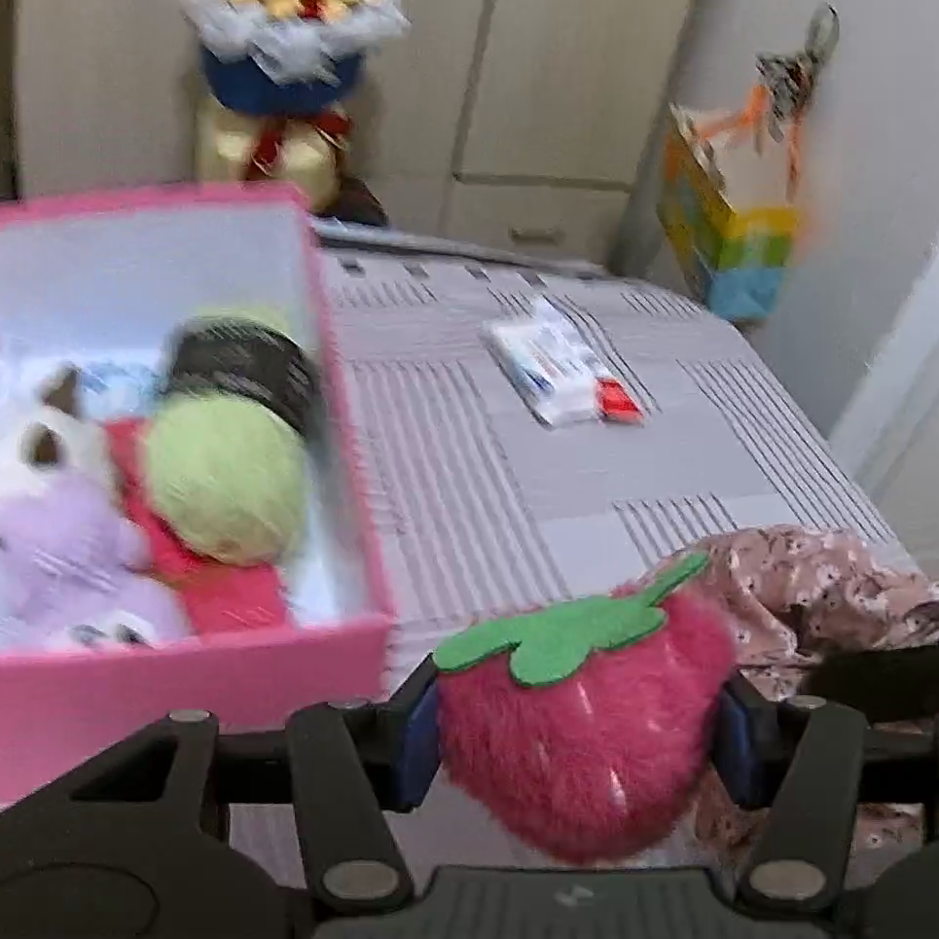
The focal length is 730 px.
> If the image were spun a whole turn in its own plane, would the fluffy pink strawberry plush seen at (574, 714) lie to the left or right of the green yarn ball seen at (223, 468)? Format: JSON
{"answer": "right"}
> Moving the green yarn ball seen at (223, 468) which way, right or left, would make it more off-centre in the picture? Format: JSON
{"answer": "left"}
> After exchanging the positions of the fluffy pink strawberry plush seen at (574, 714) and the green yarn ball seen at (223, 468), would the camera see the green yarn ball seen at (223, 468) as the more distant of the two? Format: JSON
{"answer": "no"}
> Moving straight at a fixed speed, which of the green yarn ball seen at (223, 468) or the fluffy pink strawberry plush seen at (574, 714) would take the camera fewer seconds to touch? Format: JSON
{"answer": "the fluffy pink strawberry plush"}
